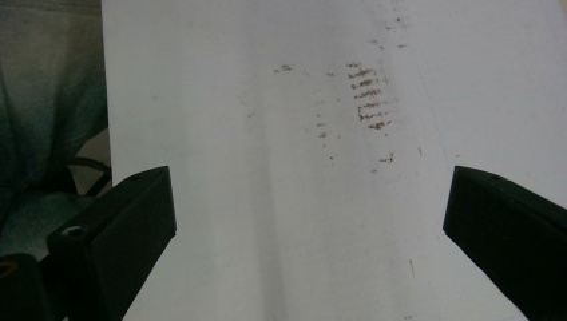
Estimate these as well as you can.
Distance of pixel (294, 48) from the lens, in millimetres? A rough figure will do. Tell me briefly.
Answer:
282 mm or so.
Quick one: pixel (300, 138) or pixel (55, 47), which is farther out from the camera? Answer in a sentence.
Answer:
Pixel (55, 47) lies farther out.
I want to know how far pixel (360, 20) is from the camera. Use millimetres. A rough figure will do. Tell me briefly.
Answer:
298 mm, roughly.
